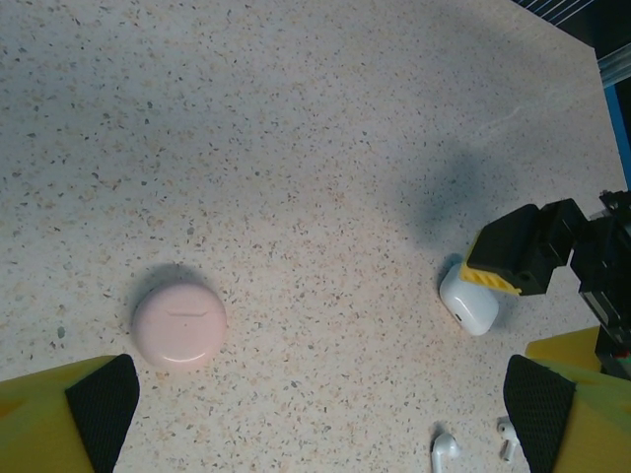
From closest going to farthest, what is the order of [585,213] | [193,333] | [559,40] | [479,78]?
[193,333]
[479,78]
[585,213]
[559,40]

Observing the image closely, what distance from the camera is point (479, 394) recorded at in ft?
1.080

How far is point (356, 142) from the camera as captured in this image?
32.0cm

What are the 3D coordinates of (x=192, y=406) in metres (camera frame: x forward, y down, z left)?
(0.216, 0.097, 0.069)

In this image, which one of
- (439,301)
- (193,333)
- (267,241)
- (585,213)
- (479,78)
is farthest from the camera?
(585,213)

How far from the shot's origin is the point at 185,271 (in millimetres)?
230

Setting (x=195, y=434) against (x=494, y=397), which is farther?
(x=494, y=397)

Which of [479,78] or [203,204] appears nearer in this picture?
[203,204]

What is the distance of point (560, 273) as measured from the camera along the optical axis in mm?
433

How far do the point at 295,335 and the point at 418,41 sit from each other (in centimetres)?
32.3

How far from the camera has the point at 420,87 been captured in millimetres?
378

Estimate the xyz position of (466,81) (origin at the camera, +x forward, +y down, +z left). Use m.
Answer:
(0.422, -0.171, -0.167)

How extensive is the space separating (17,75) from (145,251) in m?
0.117

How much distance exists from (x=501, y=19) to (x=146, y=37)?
453 millimetres

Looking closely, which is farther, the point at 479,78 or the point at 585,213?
the point at 585,213

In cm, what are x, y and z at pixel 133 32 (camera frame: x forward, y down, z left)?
(24.5, -13.1, 11.7)

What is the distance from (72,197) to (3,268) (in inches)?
1.87

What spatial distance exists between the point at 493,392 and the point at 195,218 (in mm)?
294

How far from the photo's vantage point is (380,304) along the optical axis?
0.297 m

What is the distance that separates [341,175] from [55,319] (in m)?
0.209

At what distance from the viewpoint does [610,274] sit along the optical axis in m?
0.211

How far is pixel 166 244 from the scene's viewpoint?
8.95 inches

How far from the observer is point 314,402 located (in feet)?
0.828
